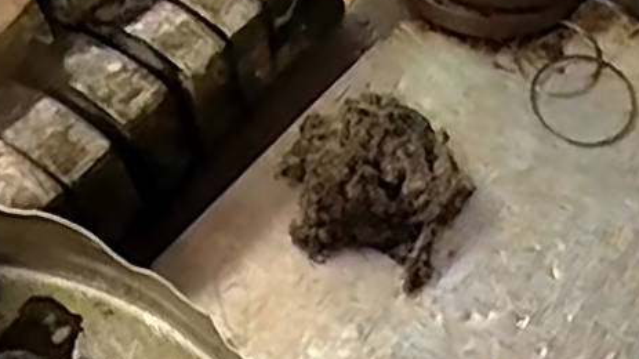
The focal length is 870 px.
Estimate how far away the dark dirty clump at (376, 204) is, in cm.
91.6
